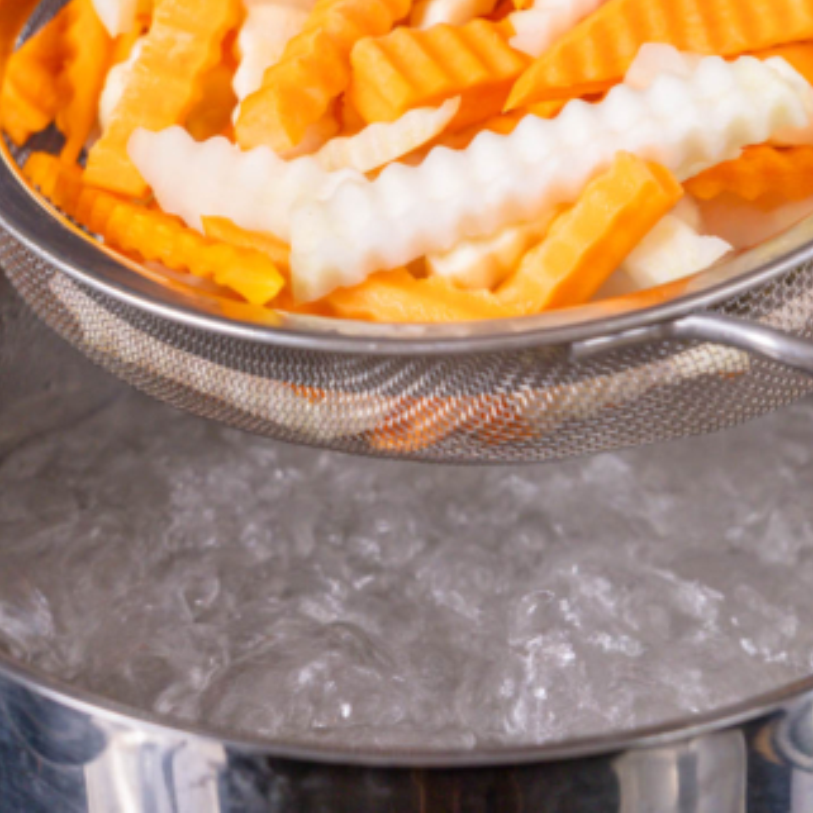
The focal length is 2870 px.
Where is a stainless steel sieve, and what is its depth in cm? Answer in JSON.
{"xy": [573, 350], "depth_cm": 48.1}
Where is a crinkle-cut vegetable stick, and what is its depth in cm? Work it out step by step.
Location: (540, 165)
Edges: (292, 246), (804, 79)
Size in pixels = √((804 - 292)² + (246 - 79)²) = 539 px
Physical size ≈ 9.2 cm
Distance from the camera = focal length × physical size / size in pixels = 2870 × 9.2 / 539 = 49.0 cm
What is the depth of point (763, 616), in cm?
53.5
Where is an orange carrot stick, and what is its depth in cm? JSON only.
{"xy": [695, 13], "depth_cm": 52.8}
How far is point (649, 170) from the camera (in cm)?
48.3
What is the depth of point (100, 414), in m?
0.599
